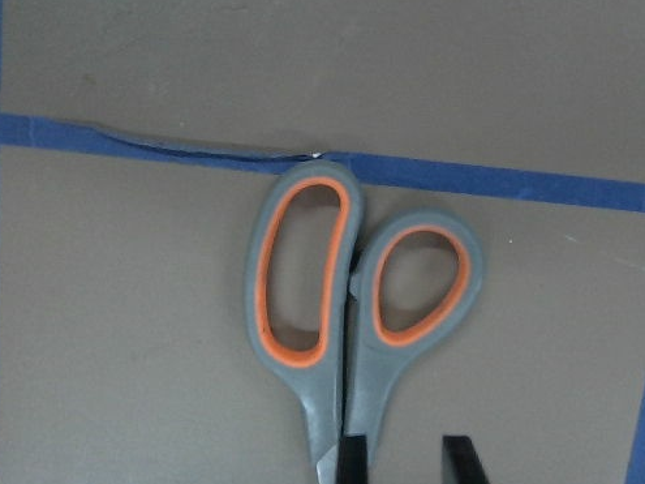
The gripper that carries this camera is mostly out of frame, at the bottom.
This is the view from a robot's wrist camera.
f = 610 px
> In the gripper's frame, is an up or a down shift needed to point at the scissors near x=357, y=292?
up
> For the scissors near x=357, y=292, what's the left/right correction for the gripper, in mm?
13 millimetres left
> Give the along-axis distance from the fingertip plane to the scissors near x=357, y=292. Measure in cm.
5.0 centimetres
